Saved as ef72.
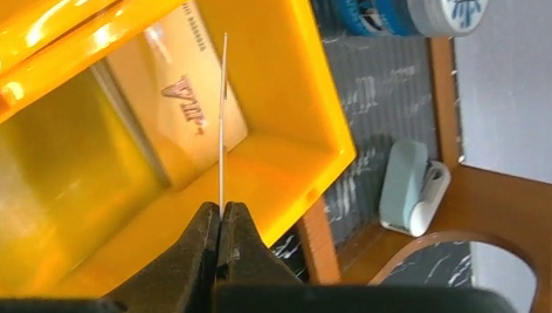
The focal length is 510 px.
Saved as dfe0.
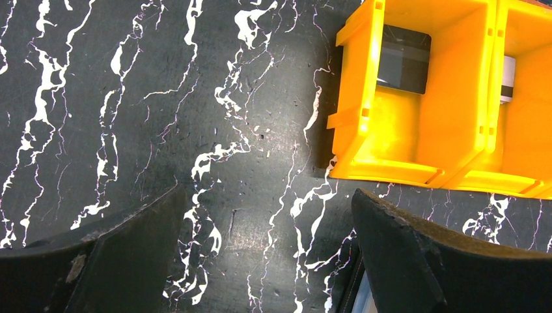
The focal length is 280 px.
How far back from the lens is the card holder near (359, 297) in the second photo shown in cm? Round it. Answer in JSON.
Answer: {"estimate_cm": 30}
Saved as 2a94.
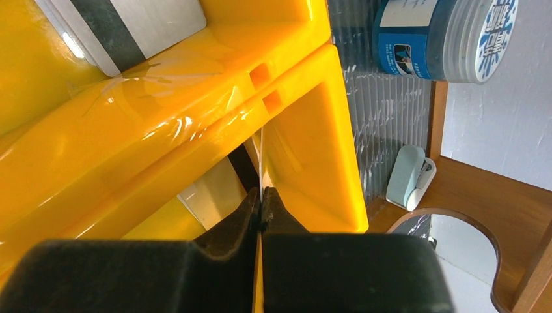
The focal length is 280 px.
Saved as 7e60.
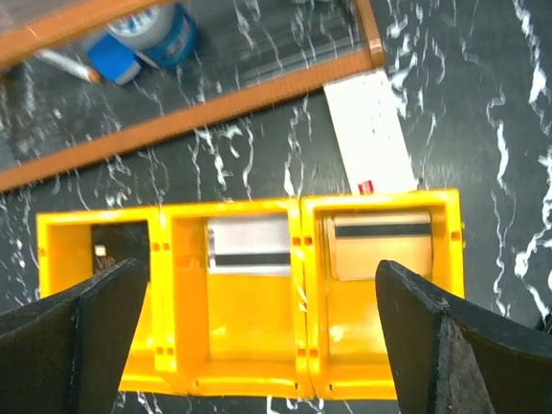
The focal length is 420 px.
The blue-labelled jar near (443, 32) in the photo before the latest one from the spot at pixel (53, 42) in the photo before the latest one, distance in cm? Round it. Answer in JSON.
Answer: {"estimate_cm": 20}
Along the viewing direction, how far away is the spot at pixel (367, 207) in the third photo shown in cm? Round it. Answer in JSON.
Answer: {"estimate_cm": 32}
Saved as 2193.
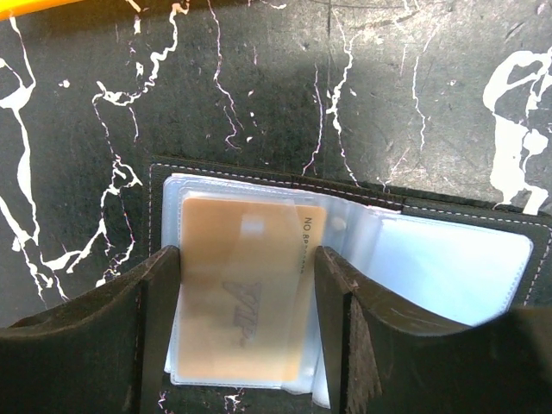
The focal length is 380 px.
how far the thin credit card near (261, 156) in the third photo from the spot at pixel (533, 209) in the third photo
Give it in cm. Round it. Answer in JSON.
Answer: {"estimate_cm": 28}
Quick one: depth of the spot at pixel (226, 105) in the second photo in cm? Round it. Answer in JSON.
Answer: {"estimate_cm": 28}
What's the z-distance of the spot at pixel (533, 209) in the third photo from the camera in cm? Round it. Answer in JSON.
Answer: {"estimate_cm": 27}
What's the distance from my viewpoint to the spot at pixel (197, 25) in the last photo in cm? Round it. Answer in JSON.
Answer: {"estimate_cm": 13}
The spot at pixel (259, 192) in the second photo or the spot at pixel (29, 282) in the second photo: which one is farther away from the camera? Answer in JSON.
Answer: {"estimate": "spot at pixel (259, 192) in the second photo"}
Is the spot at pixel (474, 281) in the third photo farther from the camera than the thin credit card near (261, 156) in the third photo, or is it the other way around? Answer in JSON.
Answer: {"estimate": "spot at pixel (474, 281) in the third photo"}
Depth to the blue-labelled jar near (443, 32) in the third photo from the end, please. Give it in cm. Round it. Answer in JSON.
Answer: {"estimate_cm": 17}
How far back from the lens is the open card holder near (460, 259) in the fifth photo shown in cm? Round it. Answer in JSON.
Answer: {"estimate_cm": 14}
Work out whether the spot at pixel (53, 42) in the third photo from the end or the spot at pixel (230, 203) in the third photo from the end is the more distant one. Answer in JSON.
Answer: {"estimate": "spot at pixel (230, 203) in the third photo from the end"}
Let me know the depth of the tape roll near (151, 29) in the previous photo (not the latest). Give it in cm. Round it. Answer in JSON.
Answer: {"estimate_cm": 36}
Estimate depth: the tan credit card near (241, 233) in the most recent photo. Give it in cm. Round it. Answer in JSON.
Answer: {"estimate_cm": 14}
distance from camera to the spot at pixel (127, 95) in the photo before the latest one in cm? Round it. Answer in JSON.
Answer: {"estimate_cm": 45}
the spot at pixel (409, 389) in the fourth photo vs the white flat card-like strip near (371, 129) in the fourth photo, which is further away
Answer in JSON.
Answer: {"estimate": "white flat card-like strip near (371, 129) in the fourth photo"}
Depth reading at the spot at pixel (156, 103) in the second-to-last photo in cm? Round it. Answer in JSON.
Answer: {"estimate_cm": 44}
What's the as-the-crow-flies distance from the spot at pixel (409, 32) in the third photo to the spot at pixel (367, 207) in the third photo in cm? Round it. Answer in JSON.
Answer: {"estimate_cm": 19}
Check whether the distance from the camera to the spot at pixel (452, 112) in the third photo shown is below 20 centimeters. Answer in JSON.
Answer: {"estimate": false}
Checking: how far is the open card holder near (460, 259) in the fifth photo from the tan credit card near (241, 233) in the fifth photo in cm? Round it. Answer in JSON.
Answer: {"estimate_cm": 8}
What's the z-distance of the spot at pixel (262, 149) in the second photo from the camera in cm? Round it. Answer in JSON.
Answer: {"estimate_cm": 29}
